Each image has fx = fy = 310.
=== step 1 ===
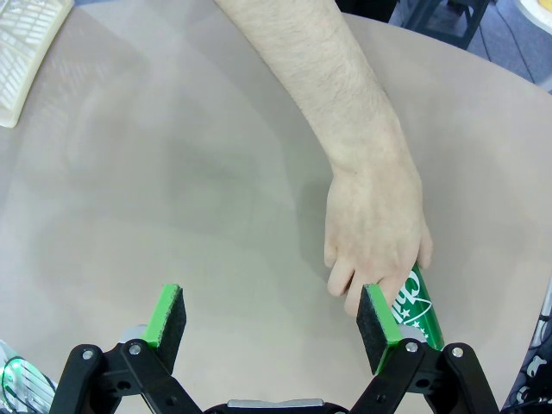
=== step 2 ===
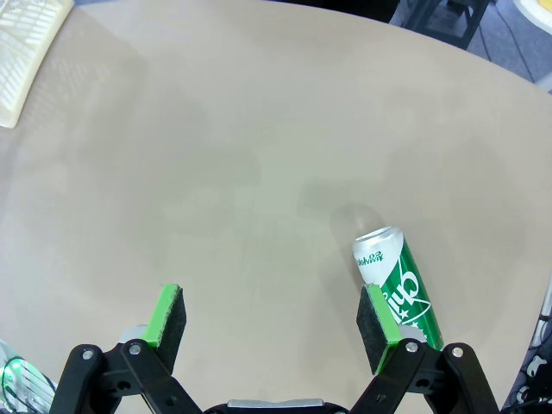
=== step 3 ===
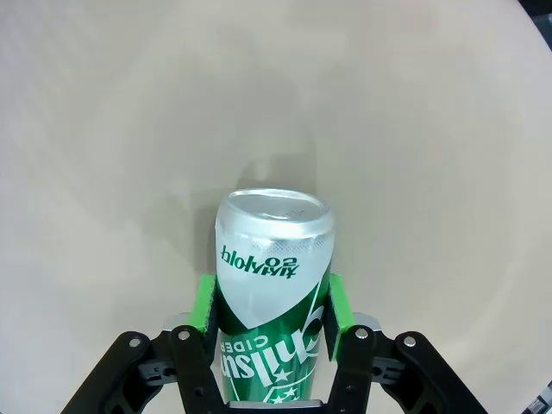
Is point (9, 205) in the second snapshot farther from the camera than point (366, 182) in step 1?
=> Yes.
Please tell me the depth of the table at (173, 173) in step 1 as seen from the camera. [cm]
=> 33.3 centimeters.
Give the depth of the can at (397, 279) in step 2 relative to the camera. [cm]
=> 25.5 centimeters.
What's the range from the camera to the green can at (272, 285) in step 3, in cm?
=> 11.2 centimeters.
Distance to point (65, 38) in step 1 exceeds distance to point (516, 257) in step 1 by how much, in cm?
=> 8.2 centimeters.
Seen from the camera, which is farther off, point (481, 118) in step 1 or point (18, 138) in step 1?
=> Point (18, 138) in step 1.
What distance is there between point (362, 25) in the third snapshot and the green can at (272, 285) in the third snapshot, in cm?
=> 13.4 centimeters.
